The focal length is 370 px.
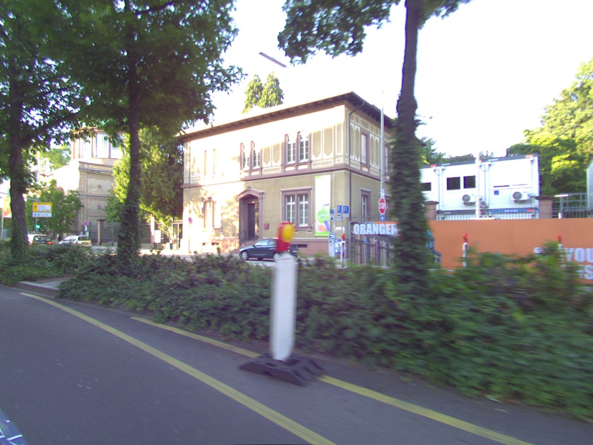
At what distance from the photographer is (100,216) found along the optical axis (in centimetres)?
4854

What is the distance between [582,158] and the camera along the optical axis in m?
26.4

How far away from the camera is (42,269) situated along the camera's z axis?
10673 mm

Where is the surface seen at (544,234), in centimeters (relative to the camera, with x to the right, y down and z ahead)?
(787, 38, 1218)

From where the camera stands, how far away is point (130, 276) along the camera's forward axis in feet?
25.8

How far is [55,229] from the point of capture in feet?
145

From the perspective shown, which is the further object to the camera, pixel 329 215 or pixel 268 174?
pixel 268 174

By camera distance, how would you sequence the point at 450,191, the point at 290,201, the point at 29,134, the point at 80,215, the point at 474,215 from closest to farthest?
the point at 29,134
the point at 474,215
the point at 450,191
the point at 290,201
the point at 80,215

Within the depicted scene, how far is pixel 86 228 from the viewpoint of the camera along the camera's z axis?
3904 centimetres

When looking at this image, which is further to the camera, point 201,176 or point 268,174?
point 201,176

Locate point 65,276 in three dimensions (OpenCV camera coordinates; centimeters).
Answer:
(-674, 152, 1047)

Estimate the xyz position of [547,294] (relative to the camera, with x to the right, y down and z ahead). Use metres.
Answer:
(2.92, 0.81, 4.46)

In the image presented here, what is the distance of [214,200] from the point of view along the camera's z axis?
3109 cm

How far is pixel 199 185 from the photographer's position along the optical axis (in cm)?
3199

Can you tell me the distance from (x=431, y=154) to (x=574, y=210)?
35.5 meters

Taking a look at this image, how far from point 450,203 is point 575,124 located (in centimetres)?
2047

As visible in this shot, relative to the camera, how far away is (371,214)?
92.2ft

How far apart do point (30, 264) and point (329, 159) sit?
1831 cm

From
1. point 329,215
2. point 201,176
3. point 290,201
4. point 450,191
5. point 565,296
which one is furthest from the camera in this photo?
point 201,176

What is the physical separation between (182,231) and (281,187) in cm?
1399

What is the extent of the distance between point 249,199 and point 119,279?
2246 cm

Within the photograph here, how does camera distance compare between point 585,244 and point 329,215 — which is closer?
point 585,244

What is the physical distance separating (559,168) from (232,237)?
78.8 ft
